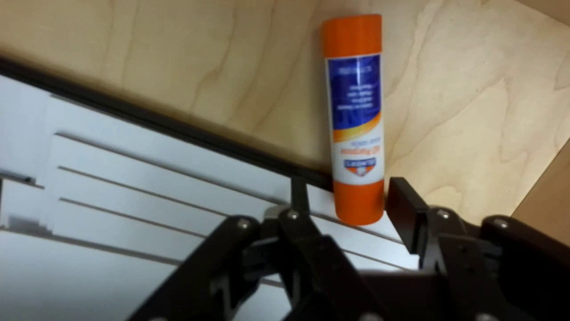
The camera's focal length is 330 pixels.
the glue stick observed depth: 15.0 centimeters.
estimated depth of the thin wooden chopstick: No thin wooden chopstick visible.
